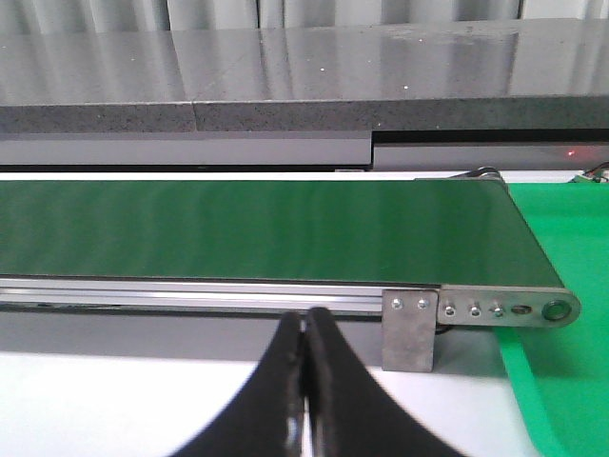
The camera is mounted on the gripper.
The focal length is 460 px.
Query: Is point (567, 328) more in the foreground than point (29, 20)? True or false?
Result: true
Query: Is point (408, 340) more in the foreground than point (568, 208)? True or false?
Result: true
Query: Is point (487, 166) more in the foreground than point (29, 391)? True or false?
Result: false
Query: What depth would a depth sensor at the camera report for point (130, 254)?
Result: approximately 343 mm
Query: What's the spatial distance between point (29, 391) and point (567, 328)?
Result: approximately 384 mm
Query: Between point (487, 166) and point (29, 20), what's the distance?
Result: approximately 1027 mm
